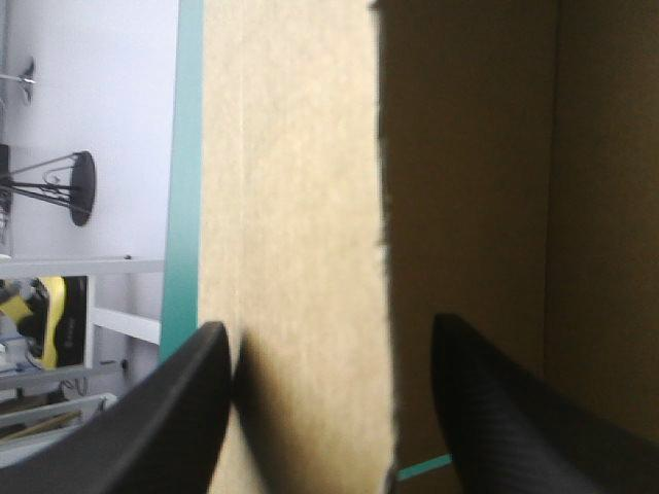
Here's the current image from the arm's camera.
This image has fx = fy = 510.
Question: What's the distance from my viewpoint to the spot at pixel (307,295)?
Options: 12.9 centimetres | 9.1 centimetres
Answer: 9.1 centimetres

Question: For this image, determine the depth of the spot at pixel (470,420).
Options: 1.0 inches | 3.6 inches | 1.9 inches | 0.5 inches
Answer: 3.6 inches

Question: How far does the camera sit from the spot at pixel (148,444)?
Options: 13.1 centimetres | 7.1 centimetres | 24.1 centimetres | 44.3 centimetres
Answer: 7.1 centimetres

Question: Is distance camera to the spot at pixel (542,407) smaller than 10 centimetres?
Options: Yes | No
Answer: Yes

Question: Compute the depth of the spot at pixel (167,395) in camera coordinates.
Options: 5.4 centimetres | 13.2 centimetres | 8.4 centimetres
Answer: 8.4 centimetres

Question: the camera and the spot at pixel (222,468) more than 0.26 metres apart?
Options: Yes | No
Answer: No

